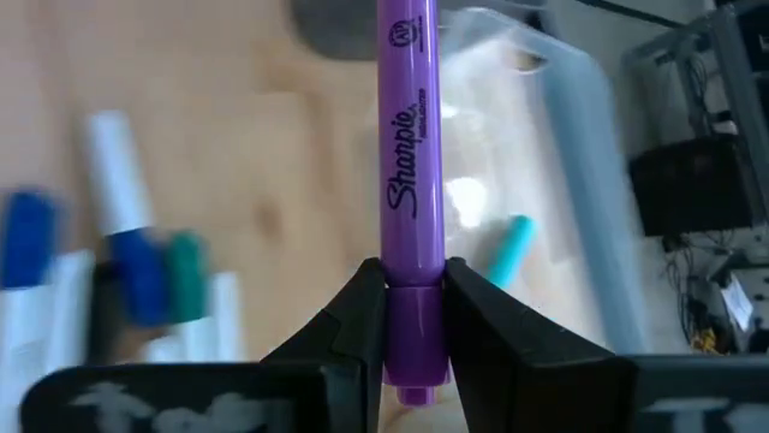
**Imagine the robot picked up the teal marker at pixel (519, 236) and placed it at the blue marker at pixel (115, 175). Would it have moved the object closer to the camera or farther from the camera?**
closer

**left or right: which way should the blue marker at pixel (115, 175) move to be centred horizontally in the shot?**
right

**If someone slid the purple marker at pixel (410, 98) over to the teal marker at pixel (519, 236), would it travel up or down in the frame?**
down

